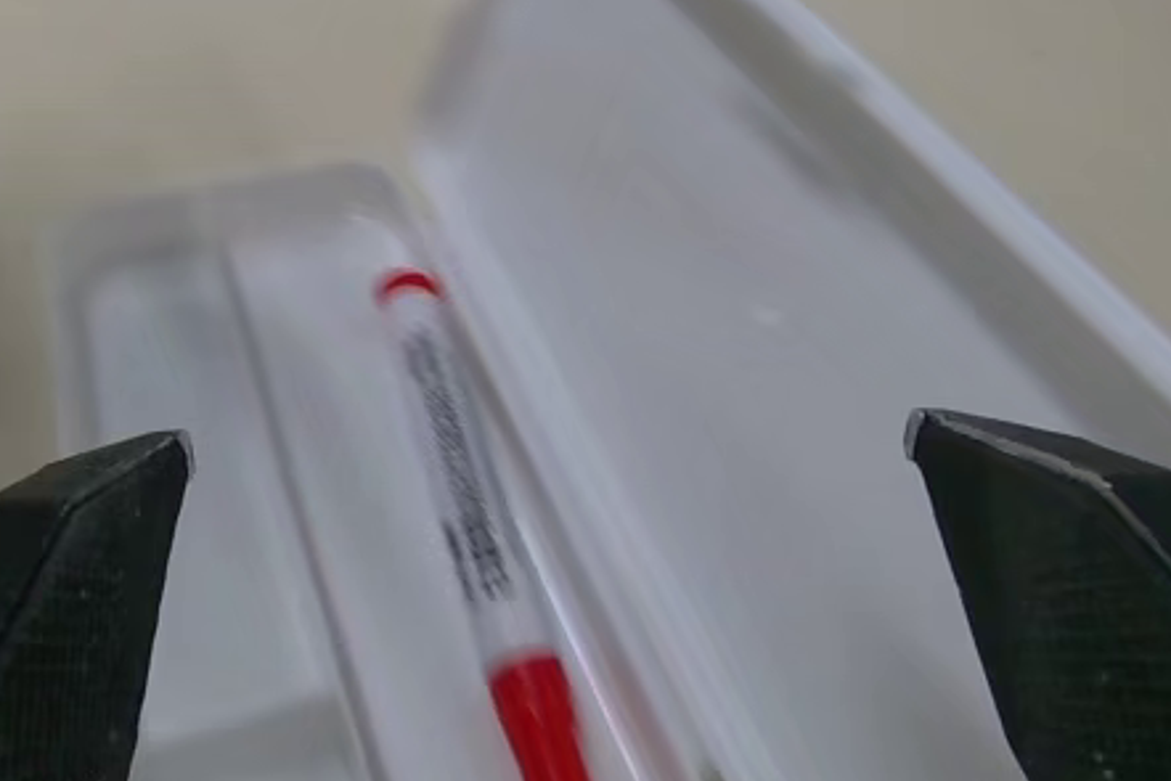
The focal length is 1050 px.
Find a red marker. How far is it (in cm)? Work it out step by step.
Pixel: (509, 626)
Edge pixels: (459, 578), (524, 557)
Size in the image = √((524 − 459)² + (578 − 557)²) = 68 px
Physical size ≈ 1.3 cm
Depth = focal length × physical size ÷ size in the image = 1050 × 1.3 ÷ 68 = 20.1 cm
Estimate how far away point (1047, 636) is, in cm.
8.0
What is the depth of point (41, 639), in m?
0.069
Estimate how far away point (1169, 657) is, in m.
0.067
